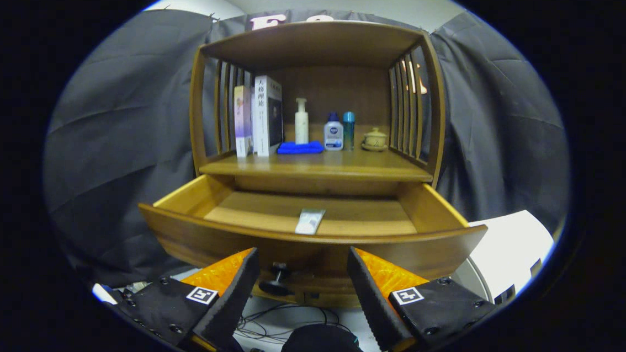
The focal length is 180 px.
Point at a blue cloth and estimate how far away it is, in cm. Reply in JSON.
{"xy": [290, 147], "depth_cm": 52.4}
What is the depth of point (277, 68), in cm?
57.2
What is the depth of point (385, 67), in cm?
49.2
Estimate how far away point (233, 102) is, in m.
0.47
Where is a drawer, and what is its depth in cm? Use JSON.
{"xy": [250, 222], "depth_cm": 37.0}
